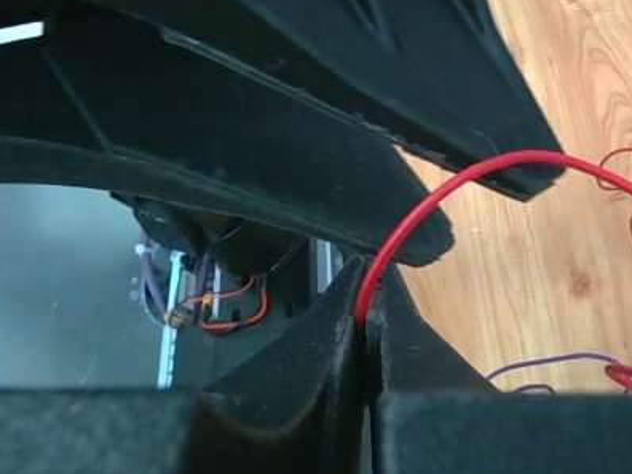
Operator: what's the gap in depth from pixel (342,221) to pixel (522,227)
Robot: Around 0.271 metres.
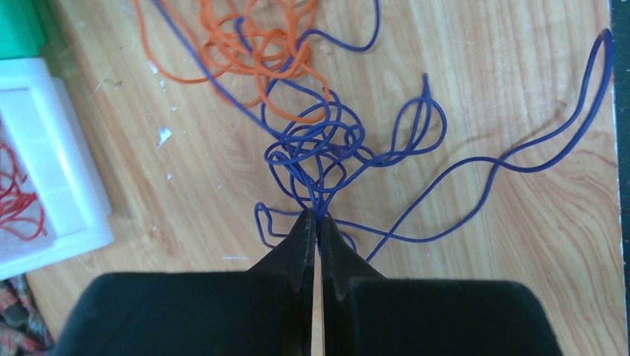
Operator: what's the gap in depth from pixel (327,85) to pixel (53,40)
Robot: Around 0.049 metres.
